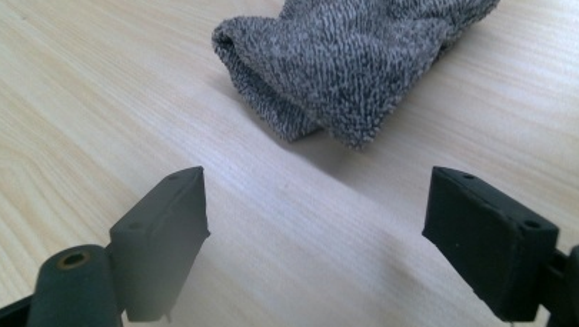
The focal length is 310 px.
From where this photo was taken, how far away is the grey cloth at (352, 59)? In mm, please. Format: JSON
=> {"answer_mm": 122}
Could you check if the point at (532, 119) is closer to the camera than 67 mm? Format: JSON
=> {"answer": false}
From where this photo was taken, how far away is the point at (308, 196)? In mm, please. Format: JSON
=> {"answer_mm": 141}
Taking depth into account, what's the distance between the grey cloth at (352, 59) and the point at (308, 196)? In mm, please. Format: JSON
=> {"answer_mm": 61}
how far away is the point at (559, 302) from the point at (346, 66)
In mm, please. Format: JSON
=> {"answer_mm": 95}
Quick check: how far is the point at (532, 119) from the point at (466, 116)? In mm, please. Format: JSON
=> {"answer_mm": 31}
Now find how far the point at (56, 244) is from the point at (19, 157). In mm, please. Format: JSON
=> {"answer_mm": 60}
